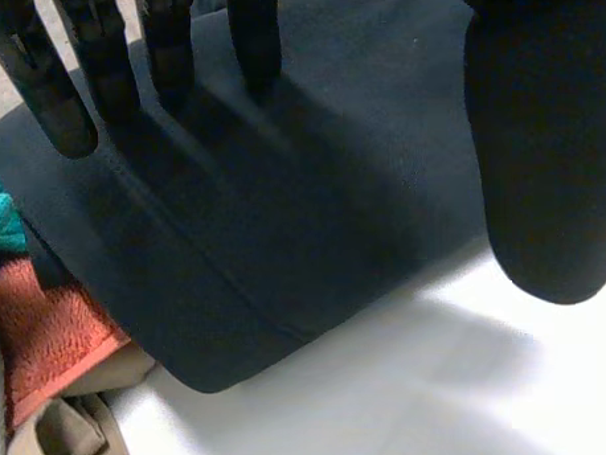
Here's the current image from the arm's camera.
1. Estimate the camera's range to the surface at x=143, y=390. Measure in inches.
roughly 7.8 inches
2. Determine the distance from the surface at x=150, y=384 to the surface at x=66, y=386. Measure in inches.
roughly 1.5 inches
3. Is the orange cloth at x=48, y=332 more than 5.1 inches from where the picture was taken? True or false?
true
